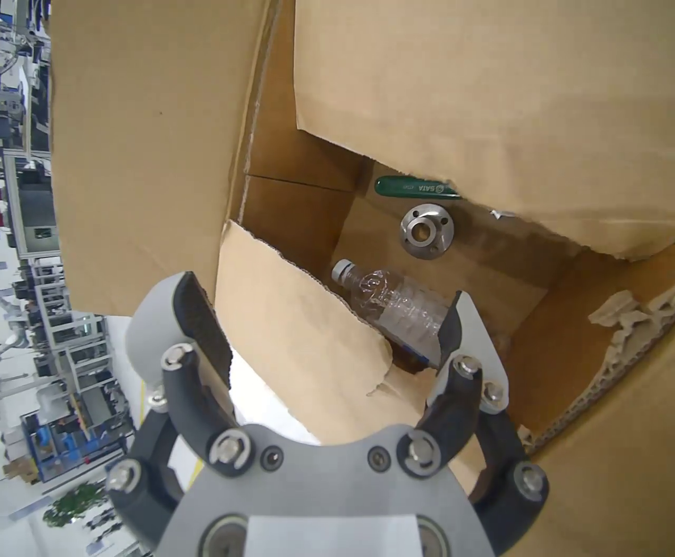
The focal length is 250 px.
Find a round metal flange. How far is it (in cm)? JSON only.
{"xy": [427, 230], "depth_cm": 27.0}
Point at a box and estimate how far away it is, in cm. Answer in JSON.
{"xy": [131, 159], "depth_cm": 16.7}
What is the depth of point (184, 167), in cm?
17.8
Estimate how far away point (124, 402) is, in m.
4.019
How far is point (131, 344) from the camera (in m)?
0.083
